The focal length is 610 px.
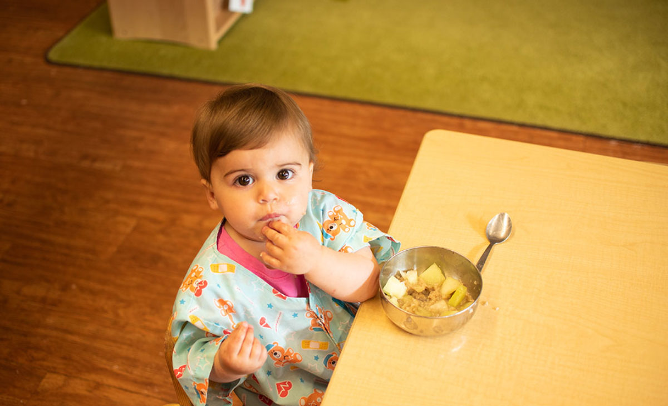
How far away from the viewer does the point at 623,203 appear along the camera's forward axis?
0.94 meters

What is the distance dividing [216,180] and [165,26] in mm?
2326

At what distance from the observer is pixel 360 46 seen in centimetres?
292

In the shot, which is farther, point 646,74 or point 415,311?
point 646,74

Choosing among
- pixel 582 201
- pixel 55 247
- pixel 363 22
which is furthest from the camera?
pixel 363 22

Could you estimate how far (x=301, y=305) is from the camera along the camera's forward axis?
94cm

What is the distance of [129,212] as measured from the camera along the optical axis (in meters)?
2.11

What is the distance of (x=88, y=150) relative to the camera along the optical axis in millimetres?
2369

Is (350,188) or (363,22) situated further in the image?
(363,22)

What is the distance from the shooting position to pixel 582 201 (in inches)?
37.3

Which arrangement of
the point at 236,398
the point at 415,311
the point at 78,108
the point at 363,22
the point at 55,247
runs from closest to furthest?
the point at 415,311, the point at 236,398, the point at 55,247, the point at 78,108, the point at 363,22

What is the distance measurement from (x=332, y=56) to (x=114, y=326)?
1.64 meters

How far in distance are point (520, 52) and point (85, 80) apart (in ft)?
6.58

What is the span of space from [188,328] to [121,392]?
880 mm

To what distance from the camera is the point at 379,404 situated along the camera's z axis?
2.29 ft

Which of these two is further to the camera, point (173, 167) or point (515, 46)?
point (515, 46)

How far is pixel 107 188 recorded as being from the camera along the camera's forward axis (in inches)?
86.8

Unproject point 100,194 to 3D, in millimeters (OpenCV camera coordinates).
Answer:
(-835, -31, 2180)

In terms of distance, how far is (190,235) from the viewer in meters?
2.02

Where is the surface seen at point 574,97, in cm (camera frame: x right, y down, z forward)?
(101, -44, 256)

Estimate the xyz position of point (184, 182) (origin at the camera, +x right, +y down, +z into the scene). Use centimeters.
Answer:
(-55, -8, 222)

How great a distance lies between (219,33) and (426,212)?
2.32 m

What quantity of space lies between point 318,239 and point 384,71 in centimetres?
192
